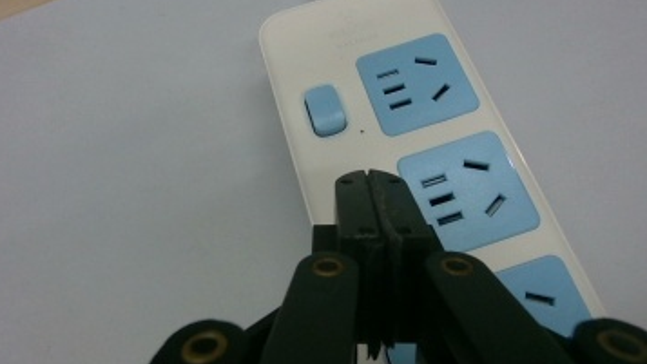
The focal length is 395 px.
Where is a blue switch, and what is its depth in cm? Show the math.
Pixel: (326, 107)
Edges: (309, 116), (341, 105)
Apparent size = √((341 − 309)² + (116 − 105)²) = 34 px
Actual size ≈ 1.2 cm
Depth = focal length × actual size ÷ apparent size = 395 × 1.2 ÷ 34 = 13.9 cm
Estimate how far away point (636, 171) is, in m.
0.15
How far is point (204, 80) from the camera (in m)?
0.18
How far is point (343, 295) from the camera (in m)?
0.06
